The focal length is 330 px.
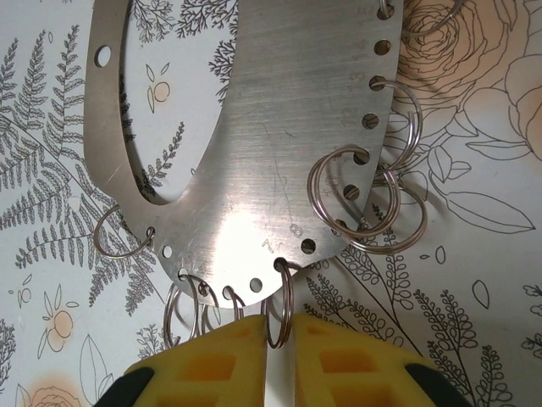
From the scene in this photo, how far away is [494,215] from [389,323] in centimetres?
3.9

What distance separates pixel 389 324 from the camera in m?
0.09

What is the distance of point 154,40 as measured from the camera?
12.3 cm

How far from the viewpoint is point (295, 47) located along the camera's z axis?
97 millimetres

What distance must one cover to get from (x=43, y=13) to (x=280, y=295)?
15.9 cm

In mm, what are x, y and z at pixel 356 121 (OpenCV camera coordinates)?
(22, -22, 89)

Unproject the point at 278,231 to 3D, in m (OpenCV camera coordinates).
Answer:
(0.001, 0.008, 0.095)

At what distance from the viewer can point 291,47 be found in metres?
0.10

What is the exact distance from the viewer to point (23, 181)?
144 mm

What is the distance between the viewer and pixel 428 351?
0.09 m

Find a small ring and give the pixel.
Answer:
(279,305)

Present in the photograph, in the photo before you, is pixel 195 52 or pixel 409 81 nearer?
pixel 409 81

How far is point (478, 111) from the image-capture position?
0.279ft

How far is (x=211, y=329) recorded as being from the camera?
10.8 centimetres

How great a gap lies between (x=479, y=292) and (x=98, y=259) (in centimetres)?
12.8

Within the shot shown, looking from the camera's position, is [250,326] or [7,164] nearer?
[250,326]

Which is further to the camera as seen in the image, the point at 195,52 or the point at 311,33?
the point at 195,52
